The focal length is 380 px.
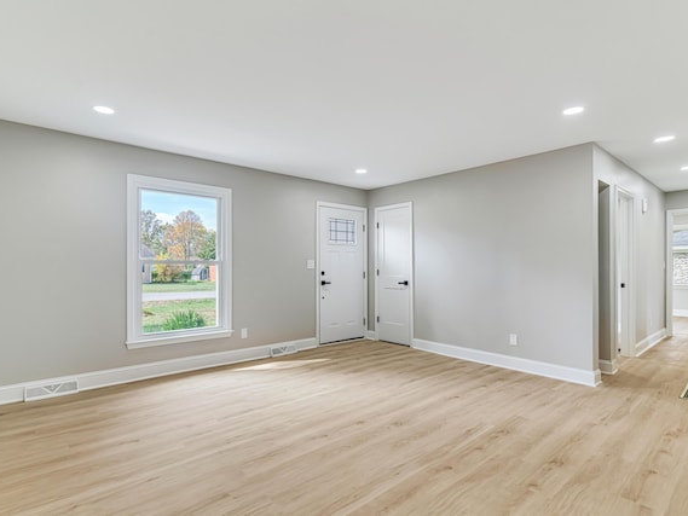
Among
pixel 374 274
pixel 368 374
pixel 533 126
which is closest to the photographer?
pixel 533 126

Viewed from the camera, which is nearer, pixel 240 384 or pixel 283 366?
pixel 240 384

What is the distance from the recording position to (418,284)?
574cm

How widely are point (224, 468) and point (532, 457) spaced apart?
1961 millimetres

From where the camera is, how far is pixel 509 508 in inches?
78.3

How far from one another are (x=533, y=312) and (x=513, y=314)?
9.8 inches

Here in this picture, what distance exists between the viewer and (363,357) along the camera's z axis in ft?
17.1

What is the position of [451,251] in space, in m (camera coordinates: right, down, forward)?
(1.48, -0.08, 5.34)

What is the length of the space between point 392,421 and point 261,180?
3.50 metres

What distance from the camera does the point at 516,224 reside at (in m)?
4.66

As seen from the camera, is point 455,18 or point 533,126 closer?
point 455,18

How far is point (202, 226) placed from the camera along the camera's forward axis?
4658 millimetres

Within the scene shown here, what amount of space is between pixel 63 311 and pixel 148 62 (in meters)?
2.59

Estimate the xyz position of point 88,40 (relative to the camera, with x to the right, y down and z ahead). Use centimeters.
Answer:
(-147, -125, 215)

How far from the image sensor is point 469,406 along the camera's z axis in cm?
340

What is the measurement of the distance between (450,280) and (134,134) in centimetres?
418

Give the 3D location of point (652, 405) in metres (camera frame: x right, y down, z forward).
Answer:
(2.72, 1.31, 3.48)

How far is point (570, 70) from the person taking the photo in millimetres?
2570

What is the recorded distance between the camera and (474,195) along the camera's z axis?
510cm

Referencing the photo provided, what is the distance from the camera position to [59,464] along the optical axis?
7.61 feet

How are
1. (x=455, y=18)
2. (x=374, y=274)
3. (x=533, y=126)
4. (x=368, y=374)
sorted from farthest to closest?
1. (x=374, y=274)
2. (x=368, y=374)
3. (x=533, y=126)
4. (x=455, y=18)

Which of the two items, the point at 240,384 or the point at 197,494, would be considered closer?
the point at 197,494

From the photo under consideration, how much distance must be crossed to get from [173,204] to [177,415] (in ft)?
7.87
